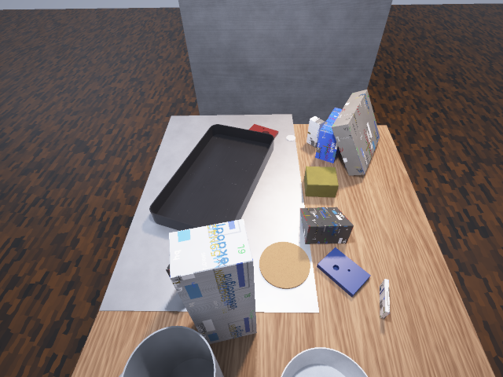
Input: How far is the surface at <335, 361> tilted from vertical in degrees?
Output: 14 degrees
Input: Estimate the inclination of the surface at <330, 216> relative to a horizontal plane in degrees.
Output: 33 degrees
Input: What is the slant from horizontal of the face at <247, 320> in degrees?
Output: 90 degrees
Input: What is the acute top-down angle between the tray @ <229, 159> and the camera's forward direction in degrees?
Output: 21 degrees
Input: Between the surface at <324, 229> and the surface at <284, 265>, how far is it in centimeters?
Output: 9.7 cm
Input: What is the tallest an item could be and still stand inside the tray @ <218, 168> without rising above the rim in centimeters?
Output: 3.2 cm
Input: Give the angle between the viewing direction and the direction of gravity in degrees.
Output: 43 degrees
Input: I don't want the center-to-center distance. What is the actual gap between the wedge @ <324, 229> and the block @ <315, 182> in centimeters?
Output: 2.7 cm
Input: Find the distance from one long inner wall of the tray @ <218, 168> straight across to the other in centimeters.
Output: 17.4 cm
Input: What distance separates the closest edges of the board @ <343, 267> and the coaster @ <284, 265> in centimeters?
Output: 1.2 cm
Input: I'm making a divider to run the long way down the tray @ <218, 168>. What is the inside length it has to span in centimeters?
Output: 32.0 cm
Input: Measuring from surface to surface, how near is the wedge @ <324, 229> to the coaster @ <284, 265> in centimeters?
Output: 1.4 cm
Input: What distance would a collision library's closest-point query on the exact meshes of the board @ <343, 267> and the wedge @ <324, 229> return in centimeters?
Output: 1.3 cm
